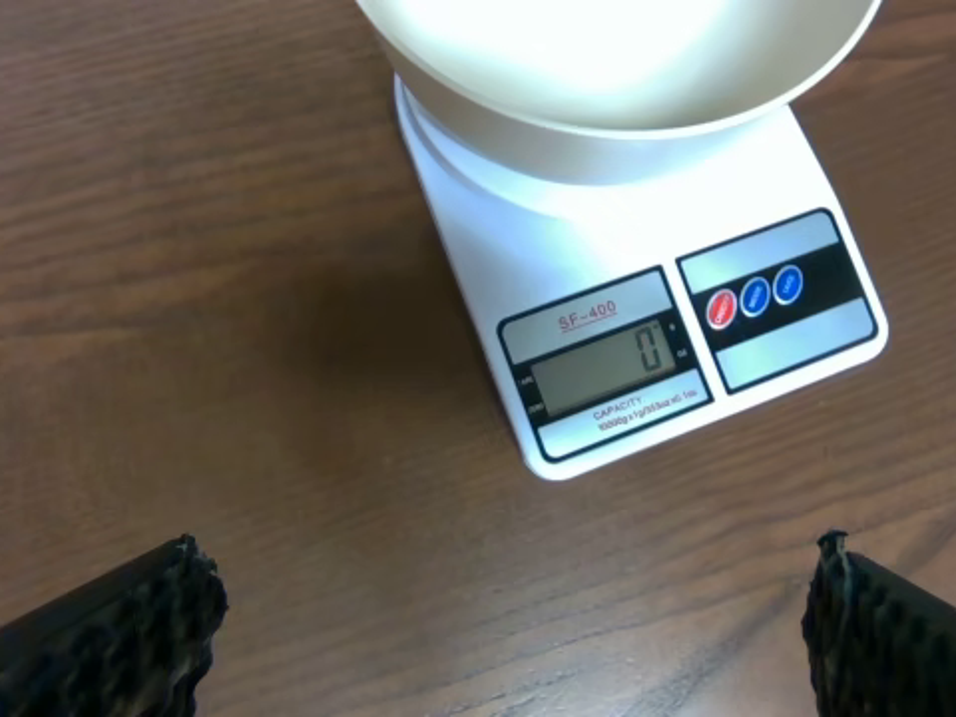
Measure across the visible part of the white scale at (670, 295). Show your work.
Real size ≈ 15.1 cm
Edge pixels: (461, 288), (812, 153)
Size in pixels = √((812 - 461)² + (288 - 153)²) = 376 px
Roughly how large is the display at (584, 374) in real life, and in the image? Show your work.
Real size ≈ 5.1 cm
Edge pixels: (540, 391), (667, 343)
Size in pixels = √((667 - 540)² + (391 - 343)²) = 136 px
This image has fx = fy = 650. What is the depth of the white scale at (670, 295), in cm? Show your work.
Depth = focal length · real size / size in pixels = 650 · 15.1 / 376 = 26.1 cm
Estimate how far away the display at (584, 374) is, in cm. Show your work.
Depth = focal length · real size / size in pixels = 650 · 5.1 / 136 = 24.4 cm
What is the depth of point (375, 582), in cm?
23.4
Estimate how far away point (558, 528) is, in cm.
24.1
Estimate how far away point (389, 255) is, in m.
0.26
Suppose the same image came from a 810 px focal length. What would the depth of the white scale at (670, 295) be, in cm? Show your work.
Depth = focal length · real size / size in pixels = 810 · 15.1 / 376 = 32.5 cm
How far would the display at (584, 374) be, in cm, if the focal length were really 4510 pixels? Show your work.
Depth = focal length · real size / size in pixels = 4510 · 5.1 / 136 = 169.1 cm
